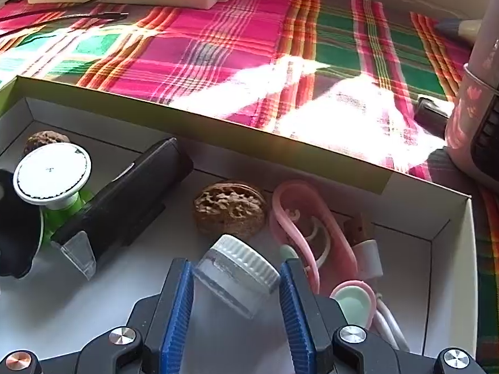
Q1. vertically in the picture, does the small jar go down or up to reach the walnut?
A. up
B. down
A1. A. up

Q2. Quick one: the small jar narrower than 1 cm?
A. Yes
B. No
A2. B. No

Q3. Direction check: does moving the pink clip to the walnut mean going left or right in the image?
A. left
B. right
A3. A. left

